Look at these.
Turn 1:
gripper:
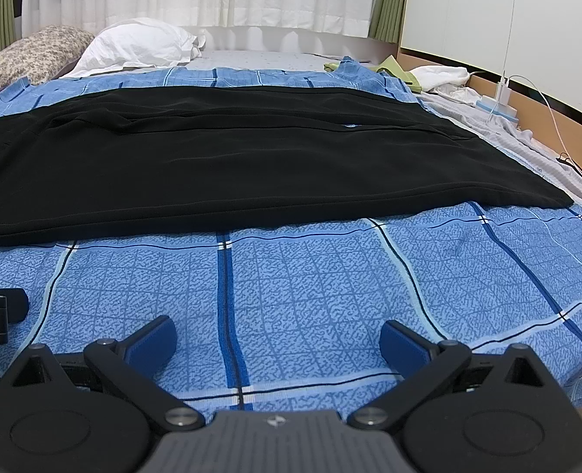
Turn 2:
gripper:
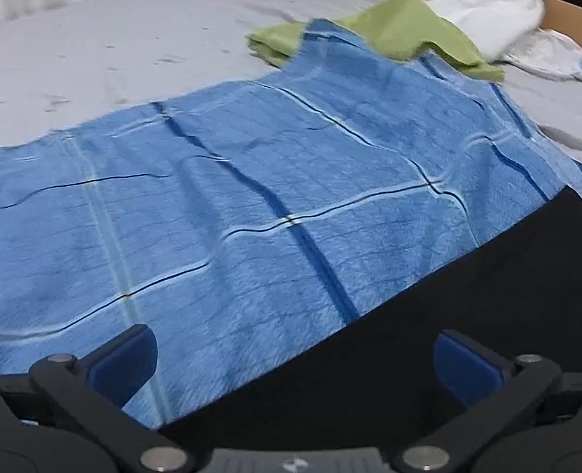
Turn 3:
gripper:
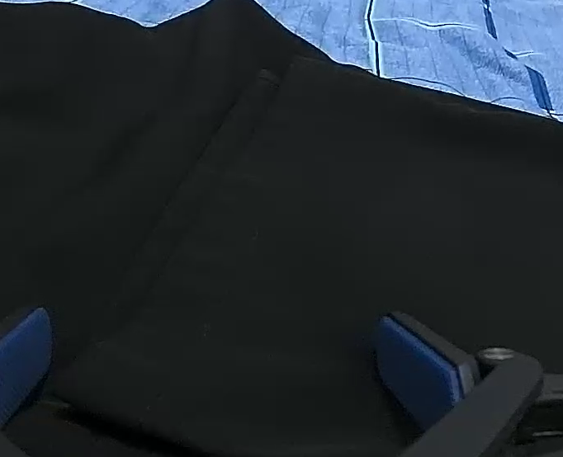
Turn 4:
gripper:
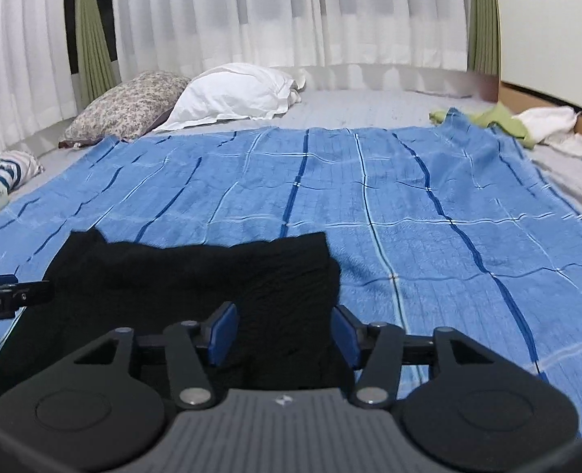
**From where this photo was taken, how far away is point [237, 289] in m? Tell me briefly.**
Close to 0.235 m.

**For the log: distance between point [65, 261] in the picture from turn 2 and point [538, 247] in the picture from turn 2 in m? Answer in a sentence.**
I'd say 0.279 m.

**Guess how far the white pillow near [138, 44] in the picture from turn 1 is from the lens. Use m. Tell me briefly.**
Estimated at 0.915 m.

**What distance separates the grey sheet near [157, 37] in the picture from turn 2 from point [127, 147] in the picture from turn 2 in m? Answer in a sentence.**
I get 0.437 m.

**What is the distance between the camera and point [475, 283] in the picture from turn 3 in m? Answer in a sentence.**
That's 0.182 m.

